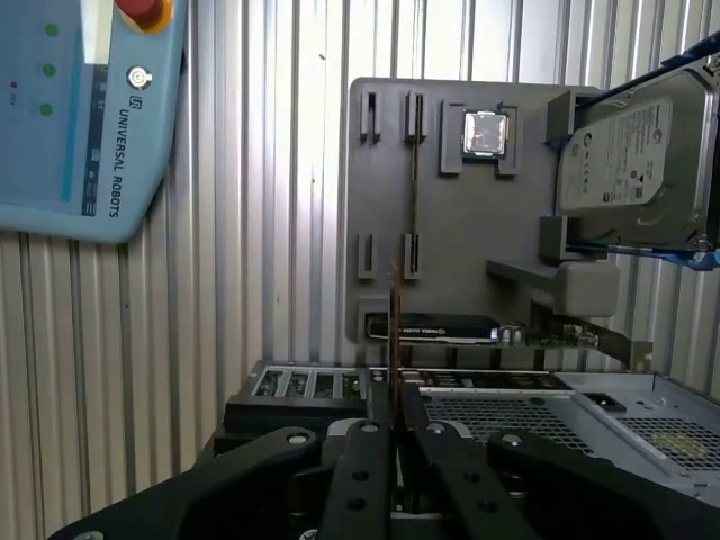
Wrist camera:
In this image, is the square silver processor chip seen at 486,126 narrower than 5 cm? Yes
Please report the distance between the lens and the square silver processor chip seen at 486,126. That's 34.6 cm.
